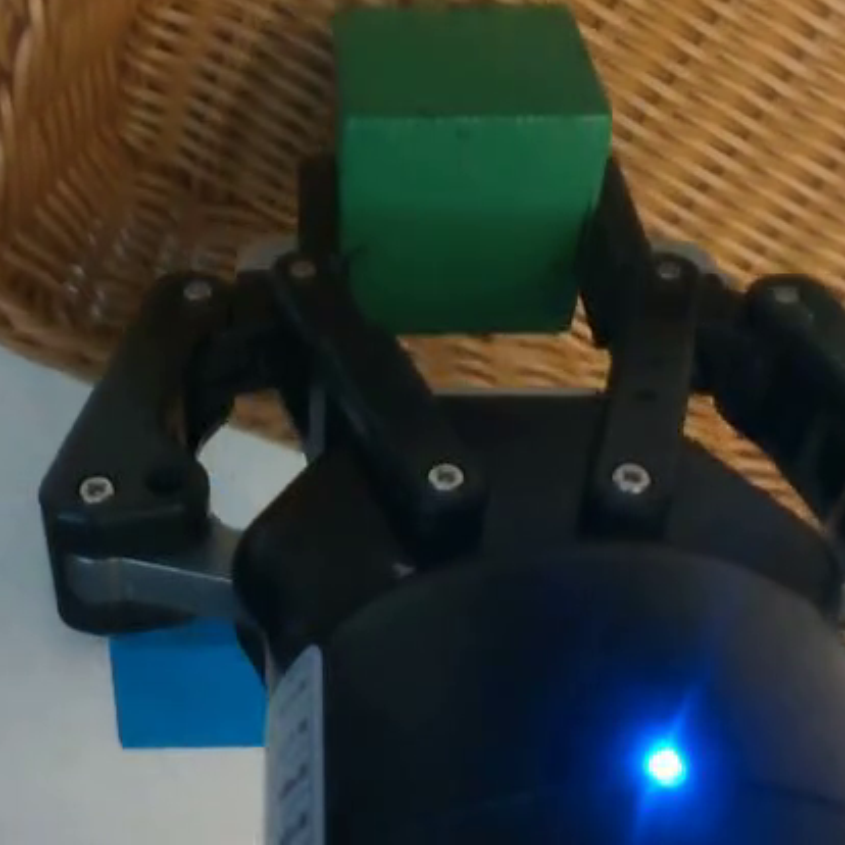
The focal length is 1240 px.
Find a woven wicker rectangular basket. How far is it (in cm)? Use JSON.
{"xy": [143, 88], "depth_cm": 30.2}
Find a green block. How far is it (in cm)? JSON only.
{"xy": [433, 145], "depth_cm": 19.7}
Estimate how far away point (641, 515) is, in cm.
13.0
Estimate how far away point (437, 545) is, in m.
0.13
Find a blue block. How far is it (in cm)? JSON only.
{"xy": [188, 690], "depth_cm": 38.7}
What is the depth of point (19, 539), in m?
0.41
